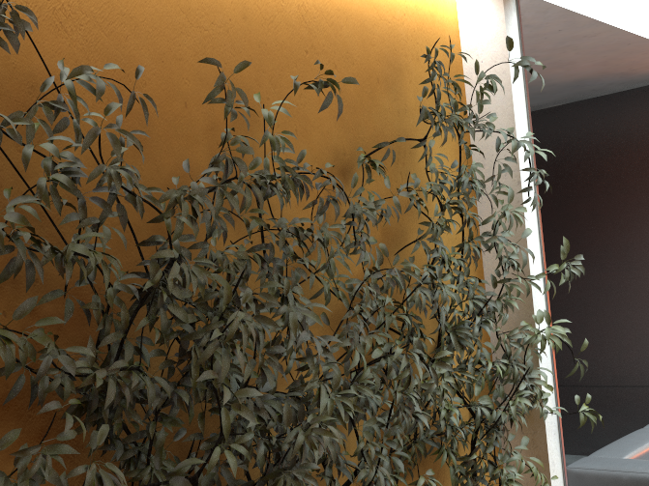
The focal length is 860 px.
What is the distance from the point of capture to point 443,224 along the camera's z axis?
3.39m

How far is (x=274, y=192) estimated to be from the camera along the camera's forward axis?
2686 mm

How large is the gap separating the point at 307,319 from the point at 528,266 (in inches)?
59.0

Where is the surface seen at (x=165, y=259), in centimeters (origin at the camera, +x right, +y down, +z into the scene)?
(-43, 5, 235)

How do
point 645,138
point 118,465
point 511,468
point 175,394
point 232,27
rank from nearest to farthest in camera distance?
point 175,394 < point 118,465 < point 232,27 < point 511,468 < point 645,138

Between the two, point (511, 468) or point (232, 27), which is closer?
point (232, 27)

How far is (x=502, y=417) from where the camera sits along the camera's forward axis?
3350 millimetres

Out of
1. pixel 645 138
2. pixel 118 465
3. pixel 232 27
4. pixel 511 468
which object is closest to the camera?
pixel 118 465

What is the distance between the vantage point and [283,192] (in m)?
2.79

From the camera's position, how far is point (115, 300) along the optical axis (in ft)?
7.61

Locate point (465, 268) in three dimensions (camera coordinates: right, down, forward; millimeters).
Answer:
(592, 105, 3567)

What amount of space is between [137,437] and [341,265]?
3.94 ft

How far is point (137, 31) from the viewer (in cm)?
275

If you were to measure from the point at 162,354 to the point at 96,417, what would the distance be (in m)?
0.24

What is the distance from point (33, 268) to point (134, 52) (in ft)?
3.00

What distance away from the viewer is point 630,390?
6.85 m

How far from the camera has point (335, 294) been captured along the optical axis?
3160 millimetres

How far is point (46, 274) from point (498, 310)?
1855 millimetres

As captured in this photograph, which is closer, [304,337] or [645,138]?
[304,337]

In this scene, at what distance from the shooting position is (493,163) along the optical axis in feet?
13.1

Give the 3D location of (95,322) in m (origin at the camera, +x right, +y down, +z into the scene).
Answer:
(-0.66, 0.23, 2.53)

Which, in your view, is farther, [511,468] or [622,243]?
[622,243]

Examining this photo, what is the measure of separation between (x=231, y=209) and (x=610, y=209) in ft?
16.2
